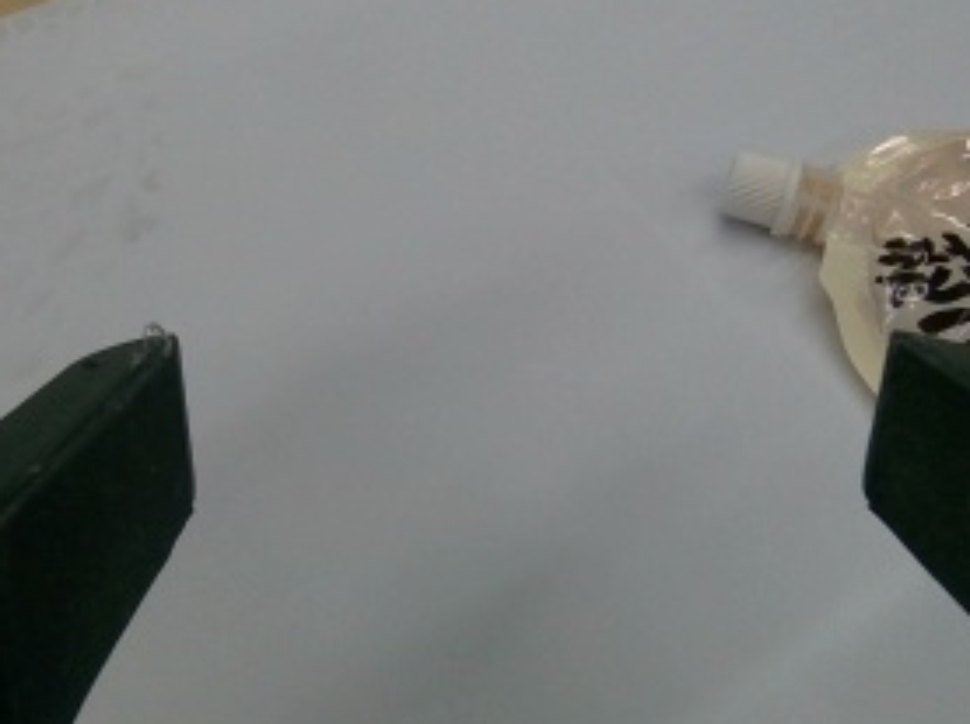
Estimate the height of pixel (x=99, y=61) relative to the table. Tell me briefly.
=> It's 0 mm up.
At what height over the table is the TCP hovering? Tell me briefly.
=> I'd estimate 62 mm.
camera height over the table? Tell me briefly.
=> It's 156 mm up.
